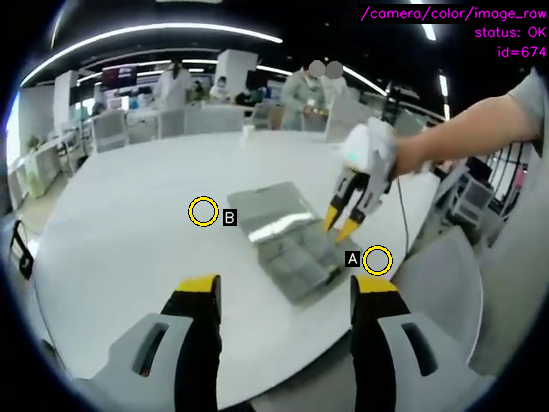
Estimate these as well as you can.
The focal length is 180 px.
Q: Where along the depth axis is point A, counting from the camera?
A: 35.0cm
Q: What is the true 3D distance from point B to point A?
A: 42.1cm
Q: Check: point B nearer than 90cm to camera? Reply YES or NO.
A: YES
